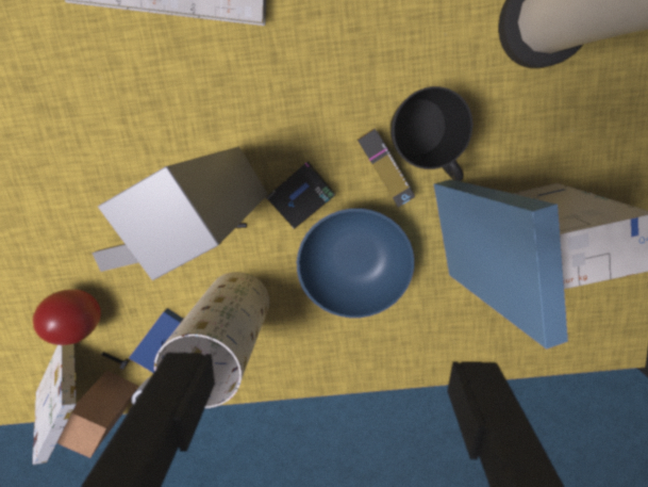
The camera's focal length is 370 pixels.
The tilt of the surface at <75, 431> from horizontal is 0°.
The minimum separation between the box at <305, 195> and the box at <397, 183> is 5.4 cm.
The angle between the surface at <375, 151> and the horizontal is 0°.
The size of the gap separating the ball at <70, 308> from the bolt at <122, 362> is 4.0 cm.
